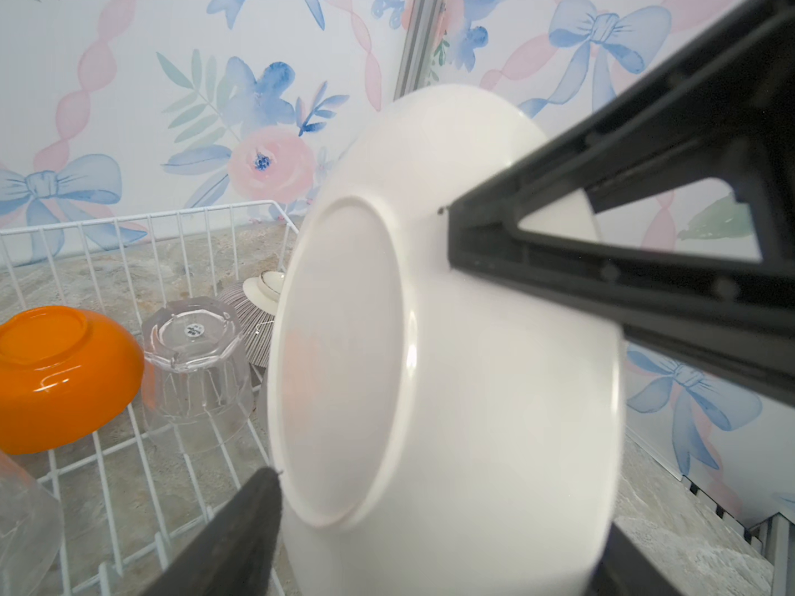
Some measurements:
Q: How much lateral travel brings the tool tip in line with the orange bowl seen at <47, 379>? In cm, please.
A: left by 25.7 centimeters
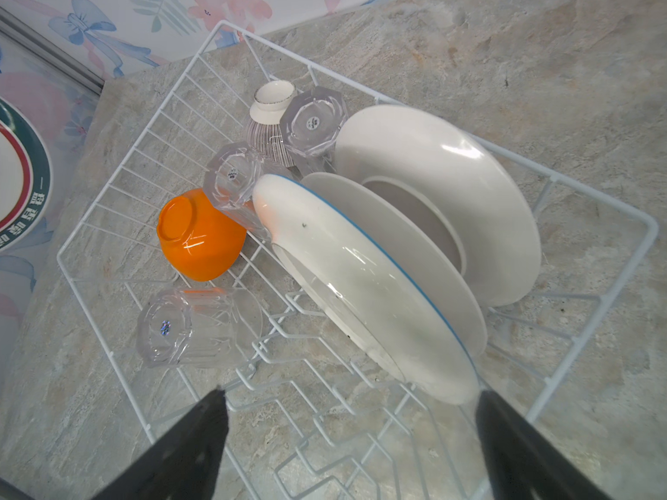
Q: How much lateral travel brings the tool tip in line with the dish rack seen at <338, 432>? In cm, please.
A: left by 1.1 centimeters
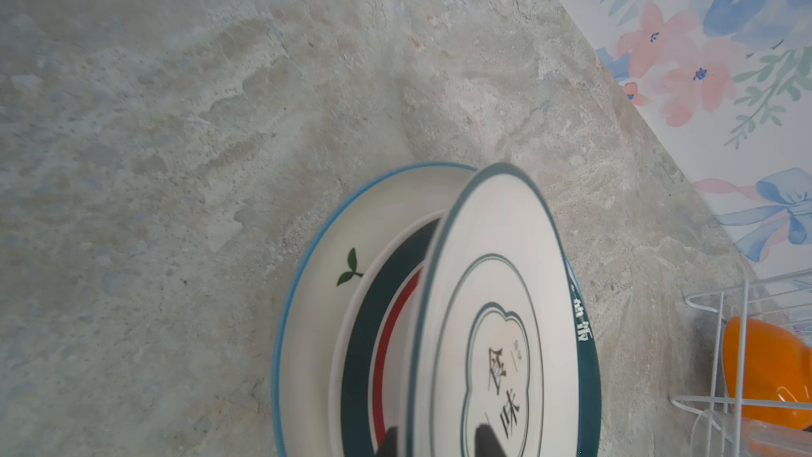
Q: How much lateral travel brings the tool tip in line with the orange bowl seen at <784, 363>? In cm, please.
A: right by 33.1 centimeters
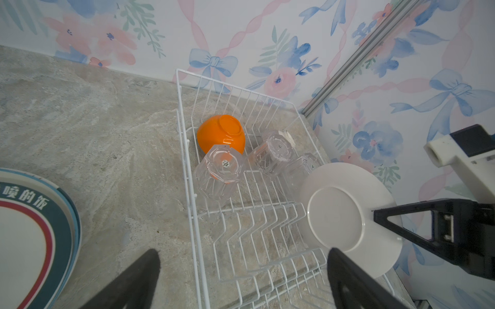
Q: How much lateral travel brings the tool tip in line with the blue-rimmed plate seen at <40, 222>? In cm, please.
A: left by 23.3 centimeters
